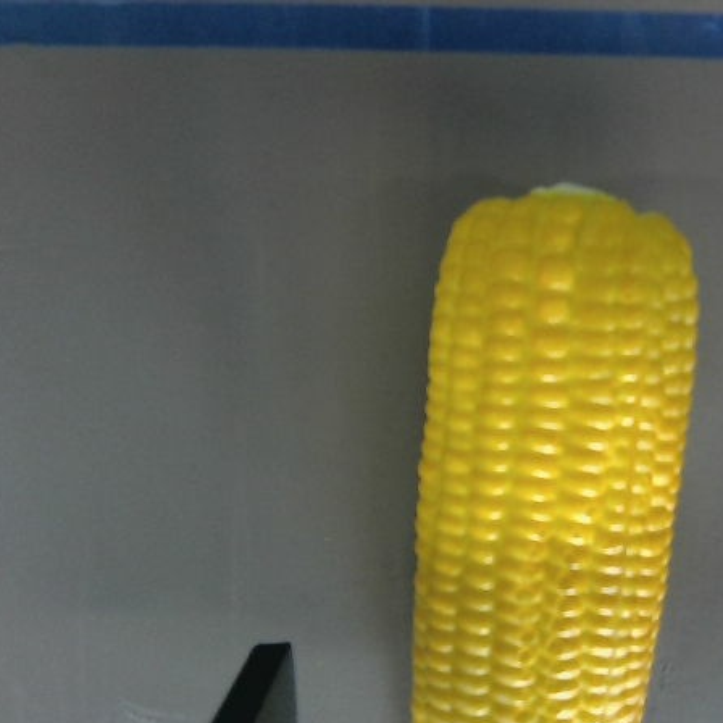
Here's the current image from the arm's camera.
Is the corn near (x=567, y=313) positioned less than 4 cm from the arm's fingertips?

No

